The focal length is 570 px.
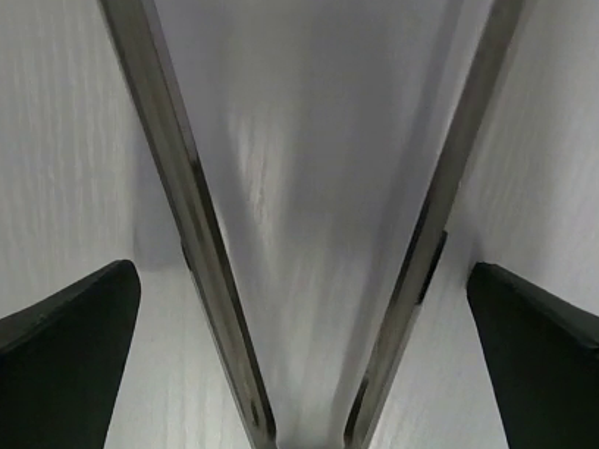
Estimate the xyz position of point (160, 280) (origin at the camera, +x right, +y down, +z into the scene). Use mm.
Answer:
(-38, 15, 158)

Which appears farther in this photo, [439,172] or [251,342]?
[251,342]

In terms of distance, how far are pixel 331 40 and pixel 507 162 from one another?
0.166 ft

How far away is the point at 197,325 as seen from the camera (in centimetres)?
16.4

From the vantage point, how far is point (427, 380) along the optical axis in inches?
6.52

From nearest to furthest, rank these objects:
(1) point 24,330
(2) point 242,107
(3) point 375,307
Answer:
(1) point 24,330
(2) point 242,107
(3) point 375,307

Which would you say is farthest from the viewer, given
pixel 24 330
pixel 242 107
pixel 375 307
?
pixel 375 307

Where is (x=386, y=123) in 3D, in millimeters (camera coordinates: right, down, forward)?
(20, -24, 133)

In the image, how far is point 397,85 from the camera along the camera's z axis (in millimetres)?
129

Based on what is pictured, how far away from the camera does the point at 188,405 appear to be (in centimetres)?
17.8

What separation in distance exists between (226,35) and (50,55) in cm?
4.2

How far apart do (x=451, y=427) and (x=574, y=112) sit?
0.100m

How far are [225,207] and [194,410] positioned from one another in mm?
71

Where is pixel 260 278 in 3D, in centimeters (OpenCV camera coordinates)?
(-1.0, 1.4, 15.5)

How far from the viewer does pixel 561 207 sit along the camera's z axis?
138mm

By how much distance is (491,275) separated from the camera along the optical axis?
141 millimetres

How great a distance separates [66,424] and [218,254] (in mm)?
57

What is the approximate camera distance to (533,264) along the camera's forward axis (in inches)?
5.74

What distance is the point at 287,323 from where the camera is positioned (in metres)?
0.161

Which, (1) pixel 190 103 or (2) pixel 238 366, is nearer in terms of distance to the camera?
(1) pixel 190 103

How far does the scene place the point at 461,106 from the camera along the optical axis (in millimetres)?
129

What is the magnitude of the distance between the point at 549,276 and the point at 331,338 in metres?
0.061

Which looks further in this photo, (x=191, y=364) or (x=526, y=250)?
(x=191, y=364)
